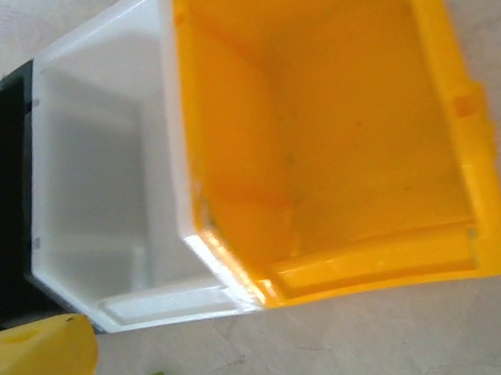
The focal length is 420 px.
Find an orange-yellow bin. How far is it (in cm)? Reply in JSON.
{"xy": [340, 135], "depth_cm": 23.9}
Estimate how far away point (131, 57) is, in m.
0.275
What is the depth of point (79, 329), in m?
0.088
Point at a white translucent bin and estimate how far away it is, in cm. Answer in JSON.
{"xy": [119, 250], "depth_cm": 29.8}
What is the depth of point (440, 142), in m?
0.212
